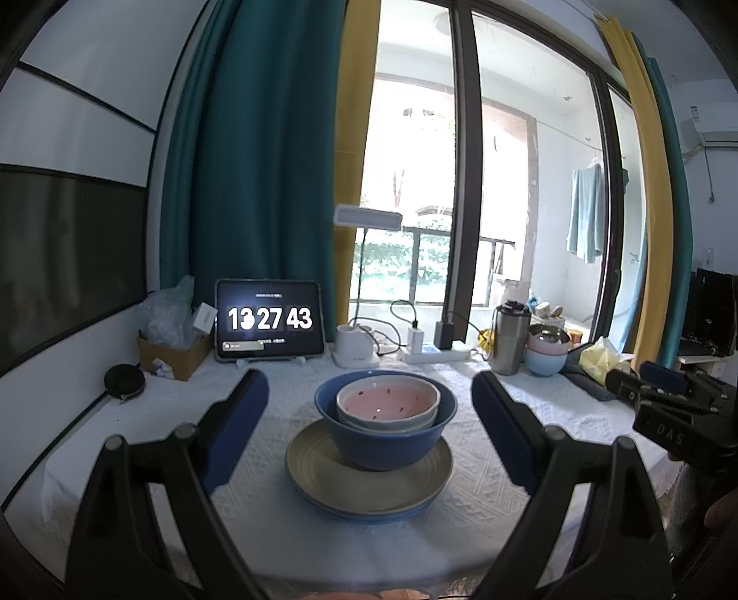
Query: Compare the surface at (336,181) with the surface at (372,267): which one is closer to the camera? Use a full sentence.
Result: Depth-wise, of the surface at (336,181) and the surface at (372,267), the nearer is the surface at (336,181).
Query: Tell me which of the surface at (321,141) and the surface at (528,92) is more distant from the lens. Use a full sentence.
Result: Of the surface at (321,141) and the surface at (528,92), the more remote from the camera is the surface at (528,92).
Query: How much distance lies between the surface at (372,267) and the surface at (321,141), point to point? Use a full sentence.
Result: distance from the surface at (372,267) to the surface at (321,141) is roughly 178.1 cm
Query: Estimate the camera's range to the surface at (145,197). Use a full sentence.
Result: The surface at (145,197) sits 44.0 cm from the camera.
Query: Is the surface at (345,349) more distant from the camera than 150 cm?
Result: No
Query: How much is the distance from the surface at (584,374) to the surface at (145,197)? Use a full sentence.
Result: The direct distance between the surface at (584,374) and the surface at (145,197) works out to 108.0 cm.
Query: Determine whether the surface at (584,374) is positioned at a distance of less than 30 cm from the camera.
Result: No
